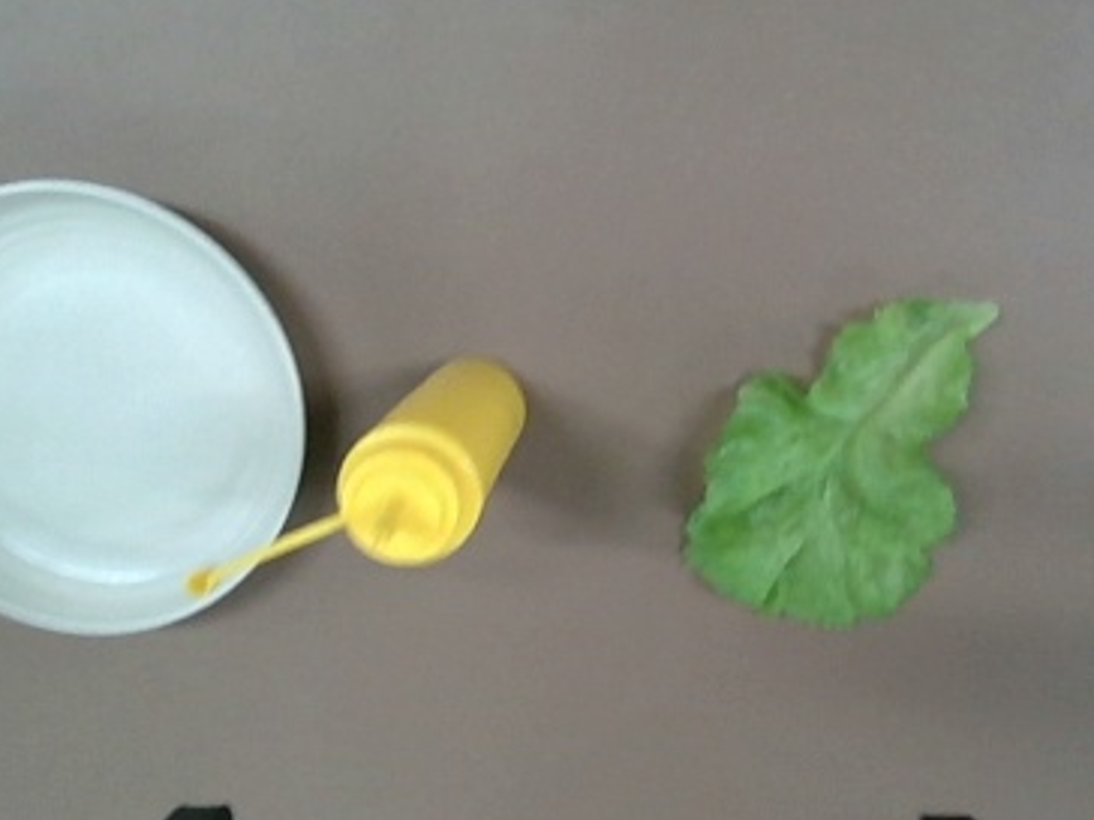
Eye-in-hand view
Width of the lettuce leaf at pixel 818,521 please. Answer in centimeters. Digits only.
9.5

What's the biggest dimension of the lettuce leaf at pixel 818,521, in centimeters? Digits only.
13.8

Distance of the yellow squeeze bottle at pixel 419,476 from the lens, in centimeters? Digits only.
37.4

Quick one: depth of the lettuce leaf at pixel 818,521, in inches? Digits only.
20.4

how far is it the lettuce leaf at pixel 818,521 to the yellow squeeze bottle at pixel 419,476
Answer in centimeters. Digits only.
20.9

